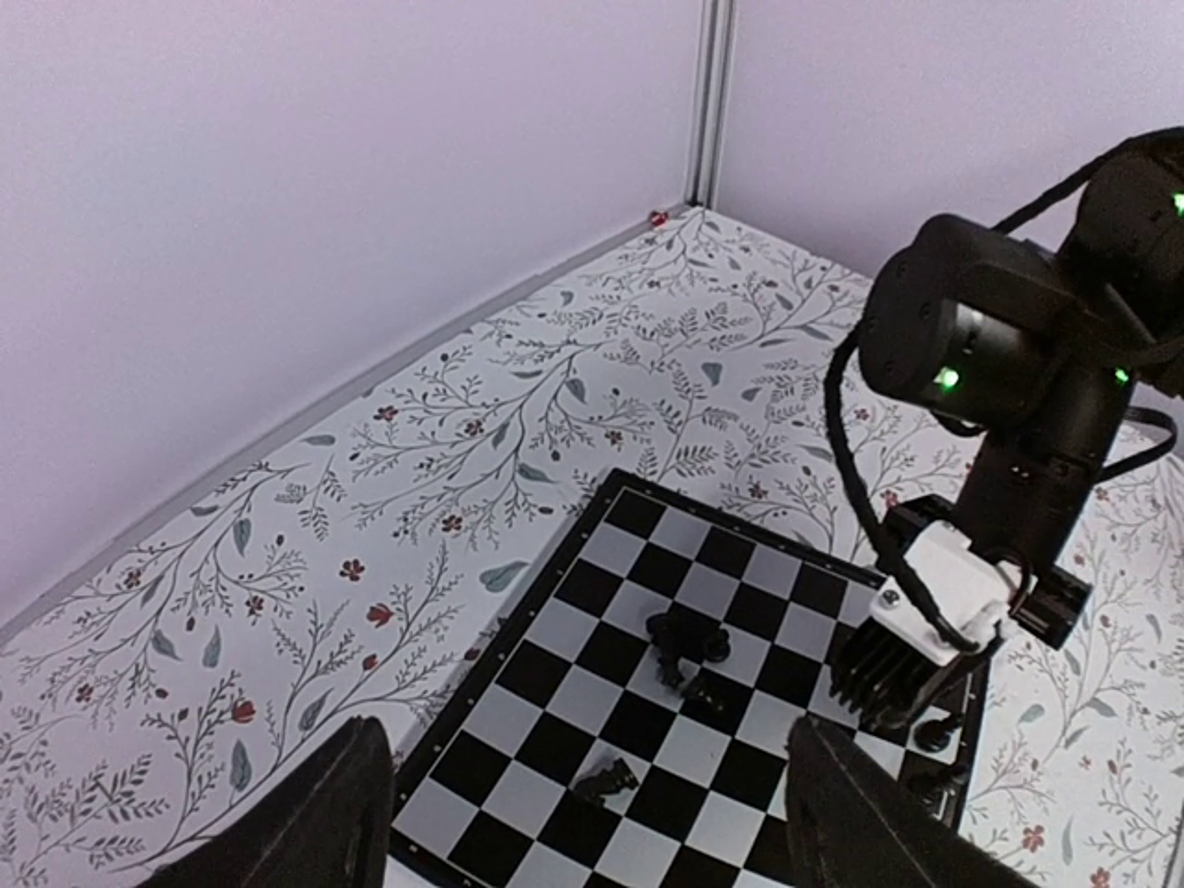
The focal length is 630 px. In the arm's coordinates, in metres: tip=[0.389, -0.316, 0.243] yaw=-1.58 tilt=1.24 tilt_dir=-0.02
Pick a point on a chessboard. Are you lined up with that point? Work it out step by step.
Chessboard: at (565, 698)
Where the gripper would land if lowered straight down: (575, 877)
Gap right in the image ≈ -0.007 m
Gap up in the image ≈ 0.096 m
Image right, in the arm's axes = (cos(yaw), sin(yaw)) = (cos(-1.58), sin(-1.58)) = (-0.009, -1.000)
Image up, in the arm's axes = (-sin(yaw), cos(yaw)) = (1.000, -0.009)
Move = gap right · image right + gap up · image up = -0.007 · (-0.009, -1.000) + 0.096 · (1.000, -0.009) = (0.096, 0.006) m
Goal = tip + move = (0.389, -0.316) + (0.096, 0.006) = (0.485, -0.310) m
Distance to move = √(0.096² + 0.006²) = 0.096 m
Lined up (within 0.02 m)? 0.096 ≥ 0.02, so no
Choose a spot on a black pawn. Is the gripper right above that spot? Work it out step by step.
Black pawn: at (935, 731)
Where the gripper would land if lowered straight down: (575, 877)
Gap right in the image ≈ 0.197 m
Gap up in the image ≈ 0.059 m
Image right, in the arm's axes = (cos(yaw), sin(yaw)) = (cos(-1.58), sin(-1.58)) = (-0.009, -1.000)
Image up, in the arm's axes = (-sin(yaw), cos(yaw)) = (1.000, -0.009)
Move = gap right · image right + gap up · image up = 0.197 · (-0.009, -1.000) + 0.059 · (1.000, -0.009) = (0.057, -0.198) m
Goal = tip + move = (0.389, -0.316) + (0.057, -0.198) = (0.446, -0.514) m
Distance to move = √(0.057² + (-0.198)²) = 0.206 m
Lined up (within 0.02 m)? 0.206 ≥ 0.02, so no
